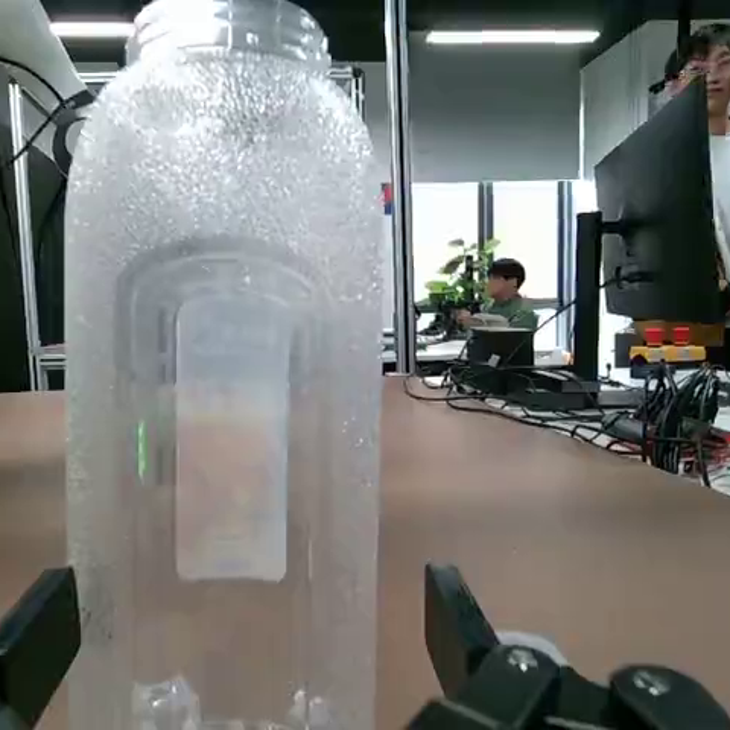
wrist cam up-down from the gripper's centerline to the bottle at (224, 216) (millimetres): up by 91
hand lateral shift for the bottle at (224, 216) (millimetres): left by 7
